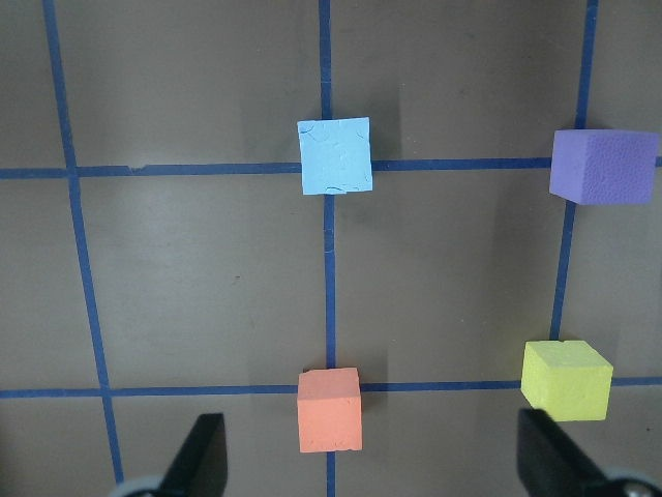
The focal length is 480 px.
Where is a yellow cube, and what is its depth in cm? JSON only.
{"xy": [566, 377], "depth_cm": 45.4}
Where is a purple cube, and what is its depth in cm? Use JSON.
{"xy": [601, 166], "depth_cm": 39.8}
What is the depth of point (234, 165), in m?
0.457
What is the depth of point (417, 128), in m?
0.450
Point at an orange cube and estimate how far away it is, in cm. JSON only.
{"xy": [329, 396], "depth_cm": 46.2}
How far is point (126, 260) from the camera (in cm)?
48.1
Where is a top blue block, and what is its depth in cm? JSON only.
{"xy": [336, 168], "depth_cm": 39.9}
